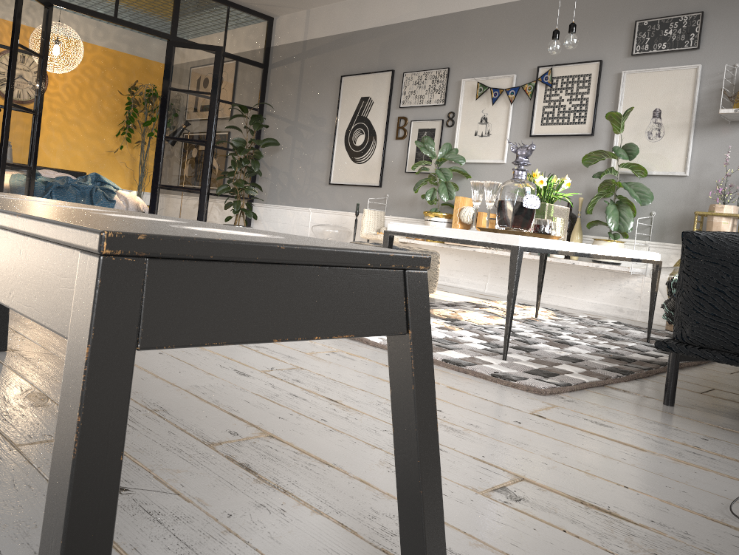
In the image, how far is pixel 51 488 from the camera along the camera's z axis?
1.62 ft

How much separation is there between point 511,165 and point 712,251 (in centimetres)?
381

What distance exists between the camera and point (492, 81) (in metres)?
5.84

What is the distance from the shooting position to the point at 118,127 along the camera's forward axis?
382 inches

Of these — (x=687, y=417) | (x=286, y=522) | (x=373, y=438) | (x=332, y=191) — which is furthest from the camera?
(x=332, y=191)

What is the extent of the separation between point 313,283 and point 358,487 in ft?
2.31

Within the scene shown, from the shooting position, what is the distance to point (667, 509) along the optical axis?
4.26 ft

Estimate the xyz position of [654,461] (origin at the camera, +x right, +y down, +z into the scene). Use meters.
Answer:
(0.68, 0.44, 1.60)

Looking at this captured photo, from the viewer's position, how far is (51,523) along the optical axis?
49 cm

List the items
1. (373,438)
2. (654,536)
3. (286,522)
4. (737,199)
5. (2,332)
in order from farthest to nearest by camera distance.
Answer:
(737,199)
(2,332)
(373,438)
(654,536)
(286,522)

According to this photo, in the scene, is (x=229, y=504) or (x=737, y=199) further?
(x=737, y=199)

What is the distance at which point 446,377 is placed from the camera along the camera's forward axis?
87.8 inches

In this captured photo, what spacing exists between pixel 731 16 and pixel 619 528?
178 inches

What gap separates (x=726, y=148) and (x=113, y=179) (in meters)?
8.28

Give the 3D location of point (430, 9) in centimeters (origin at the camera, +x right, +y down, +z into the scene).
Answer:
(61, -268, 640)

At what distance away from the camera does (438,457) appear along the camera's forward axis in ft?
2.52

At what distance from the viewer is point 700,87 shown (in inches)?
182

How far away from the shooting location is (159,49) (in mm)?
9969

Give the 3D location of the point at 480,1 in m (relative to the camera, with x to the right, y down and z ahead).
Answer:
(1.04, -2.58, 5.97)

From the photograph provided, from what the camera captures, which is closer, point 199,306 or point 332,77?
point 199,306

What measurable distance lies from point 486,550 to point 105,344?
0.77 meters

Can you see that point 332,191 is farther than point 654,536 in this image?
Yes

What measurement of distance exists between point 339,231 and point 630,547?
19.0 feet
